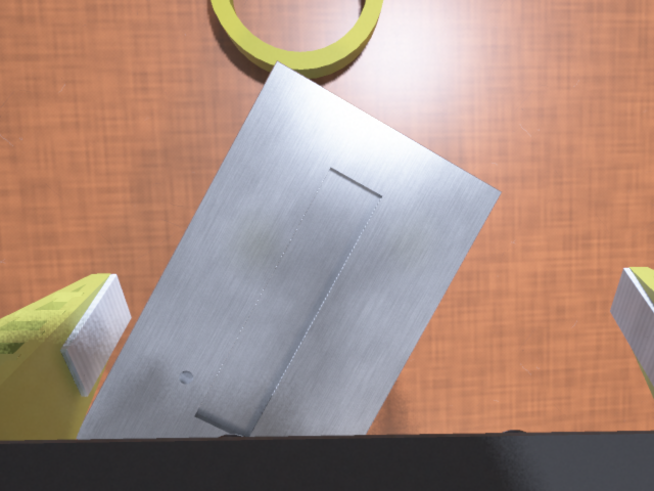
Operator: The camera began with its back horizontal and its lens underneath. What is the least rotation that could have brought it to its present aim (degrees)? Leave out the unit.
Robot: 5
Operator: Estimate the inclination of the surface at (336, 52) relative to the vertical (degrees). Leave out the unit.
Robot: 89
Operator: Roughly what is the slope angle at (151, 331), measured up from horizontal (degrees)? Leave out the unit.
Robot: 0
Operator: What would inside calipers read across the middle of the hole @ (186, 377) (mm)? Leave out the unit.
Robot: 7
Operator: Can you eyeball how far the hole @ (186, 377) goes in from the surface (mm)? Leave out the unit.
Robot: 9
